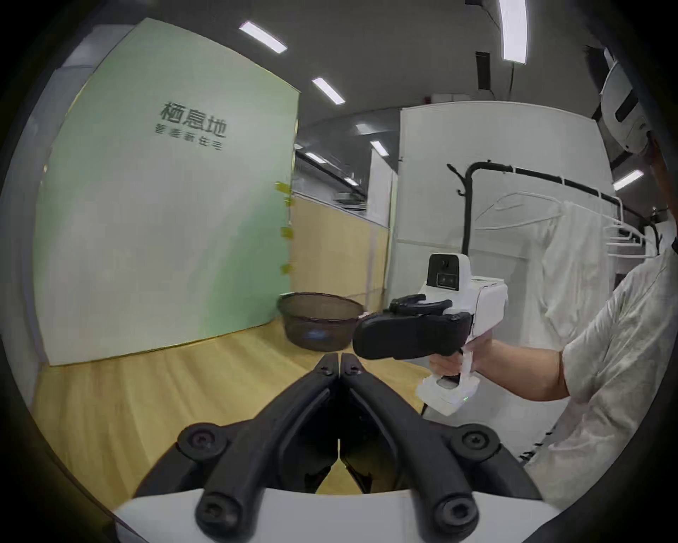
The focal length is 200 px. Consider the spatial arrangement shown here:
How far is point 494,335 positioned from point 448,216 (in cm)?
59.0

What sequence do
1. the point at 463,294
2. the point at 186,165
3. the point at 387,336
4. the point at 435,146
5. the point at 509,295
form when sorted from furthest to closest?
the point at 435,146 → the point at 509,295 → the point at 186,165 → the point at 463,294 → the point at 387,336

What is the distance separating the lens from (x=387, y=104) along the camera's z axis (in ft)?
13.82

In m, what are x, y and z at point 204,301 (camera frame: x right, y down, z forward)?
(-0.502, 0.109, 0.639)

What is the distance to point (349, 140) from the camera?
5.51 metres

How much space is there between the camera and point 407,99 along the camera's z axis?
389.7 cm

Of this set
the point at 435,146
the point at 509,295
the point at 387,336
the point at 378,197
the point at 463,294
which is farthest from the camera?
the point at 378,197

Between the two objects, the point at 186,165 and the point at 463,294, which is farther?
the point at 186,165

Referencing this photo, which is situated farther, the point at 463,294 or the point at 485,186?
the point at 485,186

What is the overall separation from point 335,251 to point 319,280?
10.15 inches

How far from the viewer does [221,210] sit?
0.68 meters

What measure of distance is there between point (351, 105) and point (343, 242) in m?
5.57

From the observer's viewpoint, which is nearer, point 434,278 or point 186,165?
point 434,278

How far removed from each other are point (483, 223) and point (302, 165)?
6.79 meters

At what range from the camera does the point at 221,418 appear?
31.7 cm

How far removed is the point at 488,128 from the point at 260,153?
3.673 feet

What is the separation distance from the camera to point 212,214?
2.126ft

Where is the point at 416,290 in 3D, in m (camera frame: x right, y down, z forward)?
(0.384, 0.092, 0.947)

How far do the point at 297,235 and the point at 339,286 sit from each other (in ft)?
1.89

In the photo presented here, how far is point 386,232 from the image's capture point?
2.17 metres

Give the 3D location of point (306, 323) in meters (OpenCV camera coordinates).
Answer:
(-0.112, 0.173, 0.662)

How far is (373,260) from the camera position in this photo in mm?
1954

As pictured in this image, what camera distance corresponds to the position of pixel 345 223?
1.48 meters
